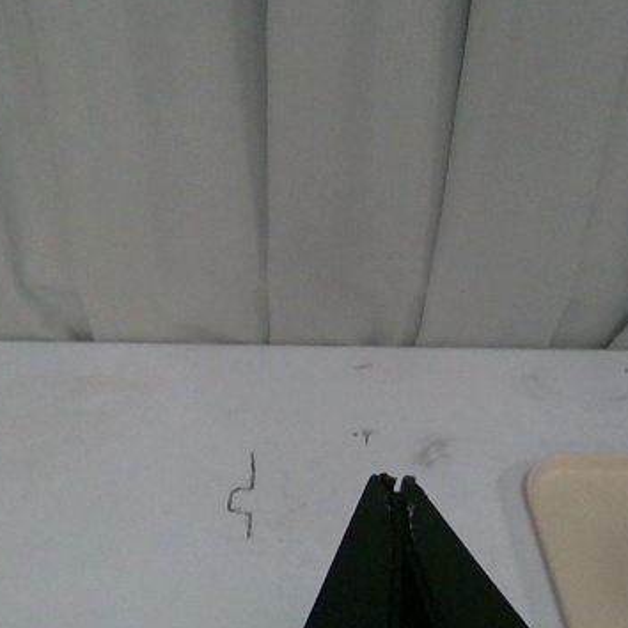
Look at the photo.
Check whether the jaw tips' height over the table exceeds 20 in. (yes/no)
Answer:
no
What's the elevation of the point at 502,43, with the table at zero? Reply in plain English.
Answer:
It's 9.6 in up.
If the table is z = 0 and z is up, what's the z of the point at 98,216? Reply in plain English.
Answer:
It's 4.9 in up.
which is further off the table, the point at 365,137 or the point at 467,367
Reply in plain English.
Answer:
It's the point at 365,137.
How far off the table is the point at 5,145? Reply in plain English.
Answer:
Its height is 6.8 in.
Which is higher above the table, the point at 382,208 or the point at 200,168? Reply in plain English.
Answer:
It's the point at 200,168.
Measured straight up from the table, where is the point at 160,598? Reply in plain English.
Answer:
It's 0.0 in up.
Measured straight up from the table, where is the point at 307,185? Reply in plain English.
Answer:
Its height is 5.9 in.
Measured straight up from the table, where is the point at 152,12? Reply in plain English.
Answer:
Its height is 10.1 in.
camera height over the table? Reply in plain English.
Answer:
The camera is at 12.6 in.
